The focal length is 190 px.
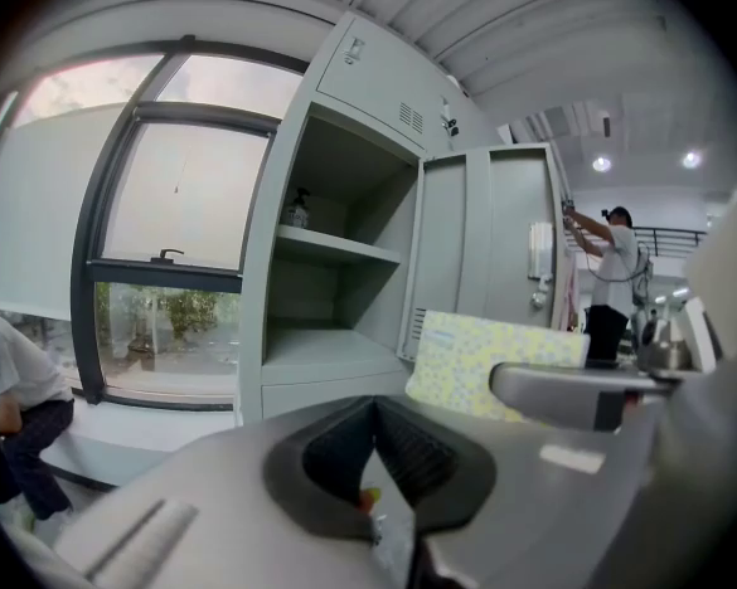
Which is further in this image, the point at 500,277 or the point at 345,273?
the point at 345,273

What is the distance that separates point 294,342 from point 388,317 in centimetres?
20.9

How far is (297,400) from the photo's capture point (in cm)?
25.5

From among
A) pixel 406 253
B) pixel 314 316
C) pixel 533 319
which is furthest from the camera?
pixel 314 316

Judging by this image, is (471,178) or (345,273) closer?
(471,178)

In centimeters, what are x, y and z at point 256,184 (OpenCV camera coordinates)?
(-54.2, -54.2, 77.7)

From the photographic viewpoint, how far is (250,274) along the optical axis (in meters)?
0.21

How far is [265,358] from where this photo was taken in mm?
253

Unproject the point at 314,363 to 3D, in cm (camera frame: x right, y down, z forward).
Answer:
(-8.2, 10.4, 27.2)

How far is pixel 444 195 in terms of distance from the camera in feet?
1.09

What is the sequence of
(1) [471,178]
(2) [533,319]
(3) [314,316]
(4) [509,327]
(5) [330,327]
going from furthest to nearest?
1. (3) [314,316]
2. (5) [330,327]
3. (1) [471,178]
4. (2) [533,319]
5. (4) [509,327]

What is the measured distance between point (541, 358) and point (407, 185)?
0.44 meters

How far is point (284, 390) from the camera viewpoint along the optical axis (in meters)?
0.24

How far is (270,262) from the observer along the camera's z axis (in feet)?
0.78

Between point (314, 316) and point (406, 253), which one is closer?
point (406, 253)

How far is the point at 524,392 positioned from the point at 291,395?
0.921ft

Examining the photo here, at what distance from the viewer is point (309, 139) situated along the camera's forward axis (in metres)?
0.33

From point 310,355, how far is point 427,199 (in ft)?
1.22

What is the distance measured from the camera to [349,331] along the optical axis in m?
0.53

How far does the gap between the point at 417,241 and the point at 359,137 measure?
0.24 meters

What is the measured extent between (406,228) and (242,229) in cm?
79.0

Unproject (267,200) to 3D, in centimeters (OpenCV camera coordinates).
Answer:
(-13.0, -12.3, 21.7)

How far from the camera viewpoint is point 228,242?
0.76 m
